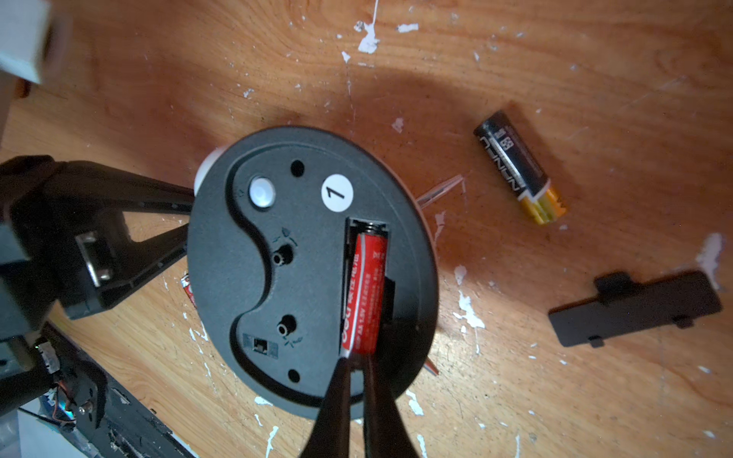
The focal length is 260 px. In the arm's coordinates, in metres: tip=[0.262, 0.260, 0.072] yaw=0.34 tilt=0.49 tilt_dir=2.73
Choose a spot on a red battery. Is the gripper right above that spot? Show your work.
Red battery: pixel (367, 289)
Where the gripper would land: (360, 369)
Error right in the image ≈ 0.002 m
Error up in the image ≈ 0.029 m
Image right, in the arm's axes = (cos(yaw), sin(yaw)) = (cos(0.34), sin(0.34)) = (0.943, 0.333)
Image up, in the arm's axes = (-sin(yaw), cos(yaw)) = (-0.333, 0.943)
Move = error right · image right + error up · image up = 0.002 · (0.943, 0.333) + 0.029 · (-0.333, 0.943) = (-0.008, 0.028) m
New position = tip + move = (0.262, 0.260) + (-0.008, 0.028) = (0.254, 0.288) m
Distance to move = √((-0.008)² + 0.028²) = 0.029 m
Lined up (within 0.02 m)? 0.029 ≥ 0.02, so no
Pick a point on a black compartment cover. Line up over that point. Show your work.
Black compartment cover: pixel (634, 308)
Where the gripper would land: (360, 369)
Error right in the image ≈ 0.102 m
Error up in the image ≈ 0.016 m
Image right, in the arm's axes = (cos(yaw), sin(yaw)) = (cos(0.34), sin(0.34)) = (0.943, 0.333)
Image up, in the arm's axes = (-sin(yaw), cos(yaw)) = (-0.333, 0.943)
Move = error right · image right + error up · image up = 0.102 · (0.943, 0.333) + 0.016 · (-0.333, 0.943) = (0.091, 0.049) m
New position = tip + move = (0.262, 0.260) + (0.091, 0.049) = (0.353, 0.309) m
Distance to move = √(0.091² + 0.049²) = 0.103 m
Lined up to begin with (within 0.02 m)? 0.103 ≥ 0.02, so no
